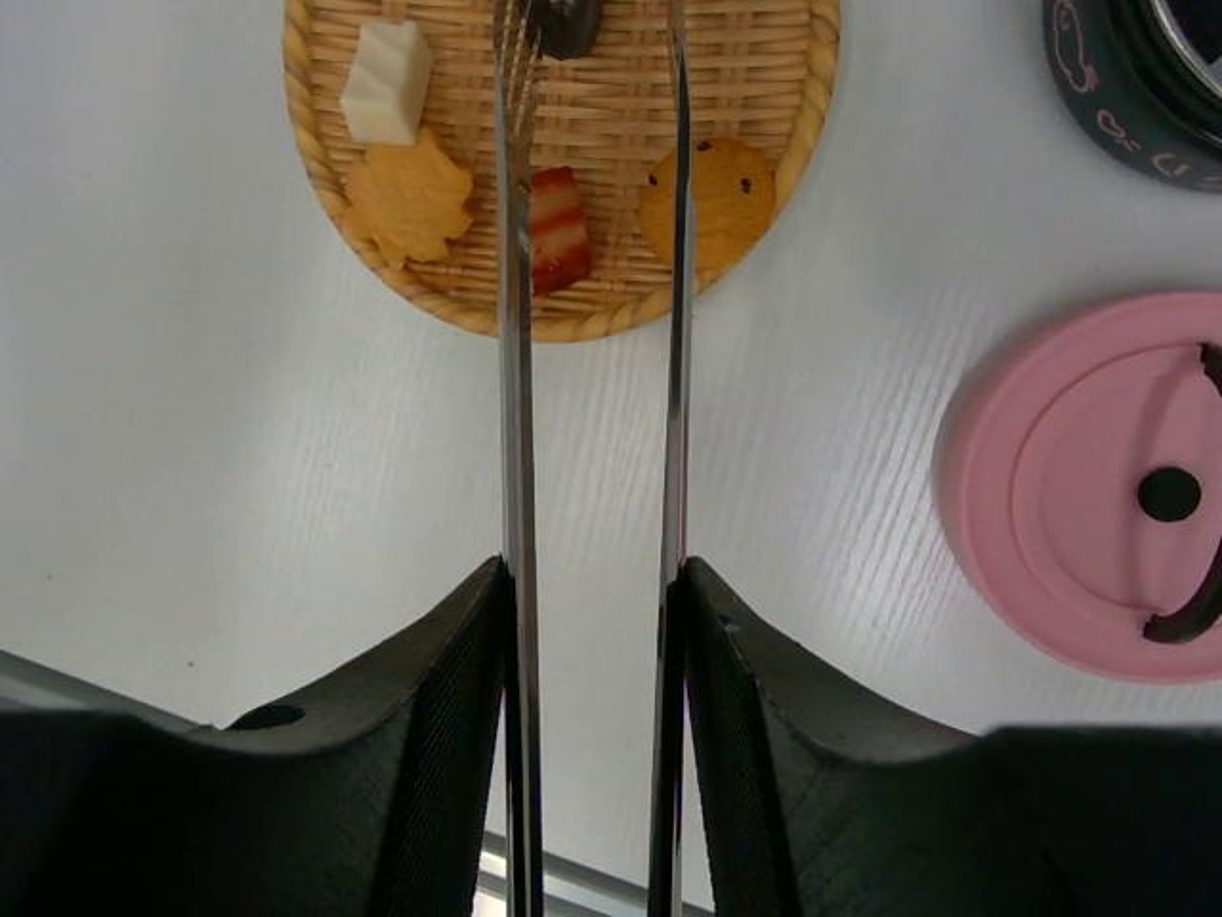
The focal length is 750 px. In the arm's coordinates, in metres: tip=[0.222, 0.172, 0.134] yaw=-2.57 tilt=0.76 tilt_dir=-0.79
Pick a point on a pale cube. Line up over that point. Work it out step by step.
Pale cube: pixel (386, 81)
Spot straight below the gripper: (661, 477)
Error right in the image ~ -0.083 m
Error up in the image ~ 0.127 m
Image right, in the arm's axes = (cos(yaw), sin(yaw)) = (cos(-2.57), sin(-2.57)) = (-0.841, -0.541)
Image up, in the arm's axes = (-sin(yaw), cos(yaw)) = (0.541, -0.841)
Move = error right * image right + error up * image up = -0.083 * (-0.841, -0.541) + 0.127 * (0.541, -0.841) = (0.139, -0.062) m
New position = tip + move = (0.222, 0.172) + (0.139, -0.062) = (0.361, 0.110) m
Length of the move = sqrt(0.139**2 + (-0.062)**2) = 0.152 m
Lined up before moving (within 0.02 m)? 0.152 >= 0.02, so no
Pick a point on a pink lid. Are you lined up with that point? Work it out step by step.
Pink lid: pixel (1079, 488)
Spot straight below the gripper: (661, 477)
Error right in the image ~ 0.132 m
Error up in the image ~ 0.003 m
Image right, in the arm's axes = (cos(yaw), sin(yaw)) = (cos(-2.57), sin(-2.57)) = (-0.841, -0.541)
Image up, in the arm's axes = (-sin(yaw), cos(yaw)) = (0.541, -0.841)
Move = error right * image right + error up * image up = 0.132 * (-0.841, -0.541) + 0.003 * (0.541, -0.841) = (-0.109, -0.074) m
New position = tip + move = (0.222, 0.172) + (-0.109, -0.074) = (0.113, 0.098) m
Length of the move = sqrt((-0.109)**2 + (-0.074)**2) = 0.132 m
Lined up (within 0.02 m)? 0.132 >= 0.02, so no
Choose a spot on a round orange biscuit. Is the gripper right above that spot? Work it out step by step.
Round orange biscuit: pixel (711, 197)
Spot straight below the gripper: (661, 477)
Error right in the image ~ 0.017 m
Error up in the image ~ 0.090 m
Image right, in the arm's axes = (cos(yaw), sin(yaw)) = (cos(-2.57), sin(-2.57)) = (-0.841, -0.541)
Image up, in the arm's axes = (-sin(yaw), cos(yaw)) = (0.541, -0.841)
Move = error right * image right + error up * image up = 0.017 * (-0.841, -0.541) + 0.090 * (0.541, -0.841) = (0.034, -0.085) m
New position = tip + move = (0.222, 0.172) + (0.034, -0.085) = (0.256, 0.087) m
Length of the move = sqrt(0.034**2 + (-0.085)**2) = 0.092 m
Lined up (within 0.02 m)? 0.092 >= 0.02, so no
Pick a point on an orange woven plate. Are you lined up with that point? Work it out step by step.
Orange woven plate: pixel (327, 144)
Spot straight below the gripper: (661, 477)
Error right in the image ~ -0.112 m
Error up in the image ~ 0.114 m
Image right, in the arm's axes = (cos(yaw), sin(yaw)) = (cos(-2.57), sin(-2.57)) = (-0.841, -0.541)
Image up, in the arm's axes = (-sin(yaw), cos(yaw)) = (0.541, -0.841)
Move = error right * image right + error up * image up = -0.112 * (-0.841, -0.541) + 0.114 * (0.541, -0.841) = (0.156, -0.035) m
New position = tip + move = (0.222, 0.172) + (0.156, -0.035) = (0.378, 0.137) m
Length of the move = sqrt(0.156**2 + (-0.035)**2) = 0.160 m
Lined up (within 0.02 m)? 0.160 >= 0.02, so no
